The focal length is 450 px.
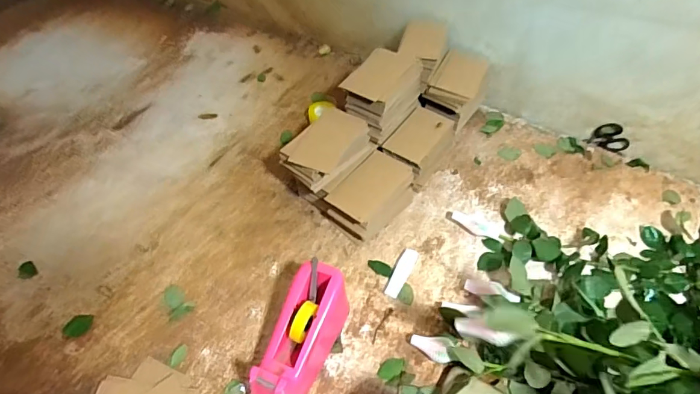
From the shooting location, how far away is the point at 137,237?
31.07 inches

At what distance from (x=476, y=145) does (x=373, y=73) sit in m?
0.285

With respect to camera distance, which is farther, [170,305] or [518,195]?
[518,195]

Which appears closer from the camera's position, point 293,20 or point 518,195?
point 518,195

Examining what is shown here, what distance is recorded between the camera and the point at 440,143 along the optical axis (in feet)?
2.789

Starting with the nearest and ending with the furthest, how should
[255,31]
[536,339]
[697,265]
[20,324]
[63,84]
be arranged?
[536,339] → [20,324] → [697,265] → [63,84] → [255,31]

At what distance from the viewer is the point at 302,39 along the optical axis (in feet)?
3.914

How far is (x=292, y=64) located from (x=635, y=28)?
713 millimetres

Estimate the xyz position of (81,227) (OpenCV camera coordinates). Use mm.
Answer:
(-473, 53, 792)

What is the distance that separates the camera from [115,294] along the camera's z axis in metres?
0.712

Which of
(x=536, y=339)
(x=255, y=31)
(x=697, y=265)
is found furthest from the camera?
(x=255, y=31)

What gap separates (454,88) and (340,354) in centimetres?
53.7

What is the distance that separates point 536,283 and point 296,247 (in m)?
0.398

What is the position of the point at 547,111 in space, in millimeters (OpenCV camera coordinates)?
(416, -179, 948)

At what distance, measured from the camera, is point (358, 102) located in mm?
800

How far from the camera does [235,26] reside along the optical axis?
3.936 ft

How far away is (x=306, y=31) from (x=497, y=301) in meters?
0.850

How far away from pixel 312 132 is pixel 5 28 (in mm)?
1057

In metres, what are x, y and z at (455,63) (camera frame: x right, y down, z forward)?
(0.207, -0.263, 0.889)

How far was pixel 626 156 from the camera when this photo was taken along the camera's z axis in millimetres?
911

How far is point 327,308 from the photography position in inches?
24.29

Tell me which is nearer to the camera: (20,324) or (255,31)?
(20,324)

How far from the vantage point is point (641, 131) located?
87.8 cm
